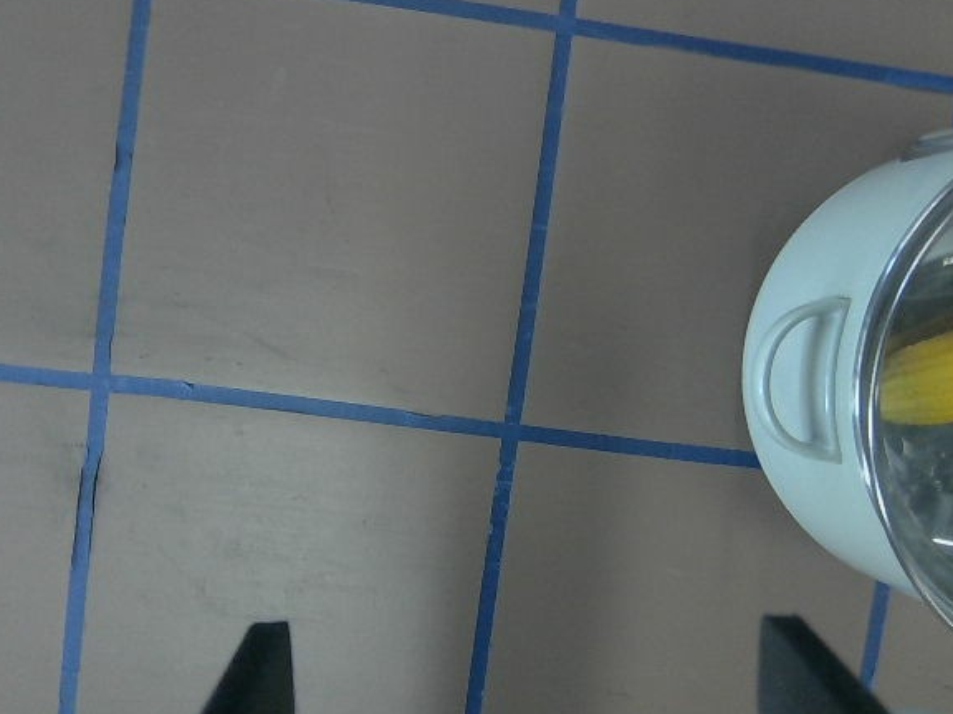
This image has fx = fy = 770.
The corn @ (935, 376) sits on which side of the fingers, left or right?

right

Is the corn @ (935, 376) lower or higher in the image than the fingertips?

higher

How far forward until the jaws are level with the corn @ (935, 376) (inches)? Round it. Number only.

9

